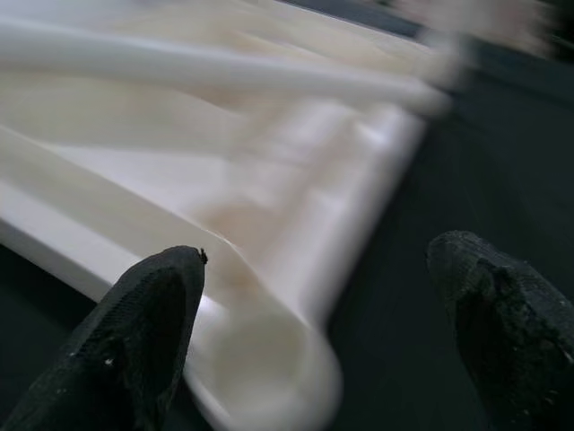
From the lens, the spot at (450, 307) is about 88 mm away.
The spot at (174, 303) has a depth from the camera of 81 mm.
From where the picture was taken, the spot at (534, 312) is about 63 mm away.
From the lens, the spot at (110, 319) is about 65 mm away.
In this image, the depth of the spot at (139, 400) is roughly 67 mm.
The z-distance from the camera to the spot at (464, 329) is 82 mm.
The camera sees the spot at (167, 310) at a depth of 77 mm.
